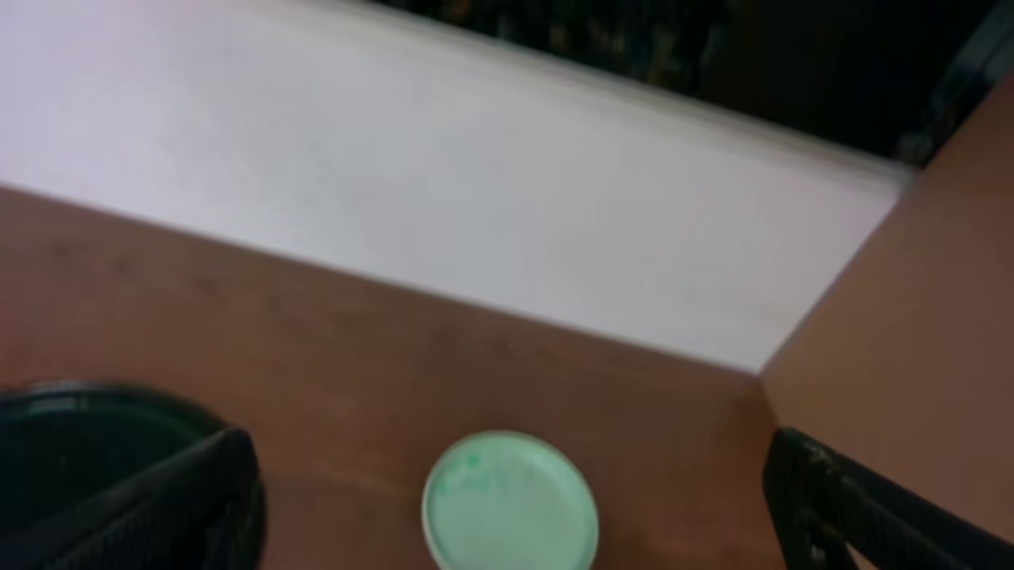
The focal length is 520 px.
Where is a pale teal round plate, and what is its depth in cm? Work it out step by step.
Location: (509, 504)
Edge pixels: (423, 501), (593, 501)
Span in the image = 593 - 423 = 170 px
Actual span ~ 18.9 cm
Distance = focal length * actual span / span in the image = 520 * 18.9 / 170 = 57.8 cm
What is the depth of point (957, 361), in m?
0.565
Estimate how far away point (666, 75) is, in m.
0.635
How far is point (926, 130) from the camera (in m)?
0.652
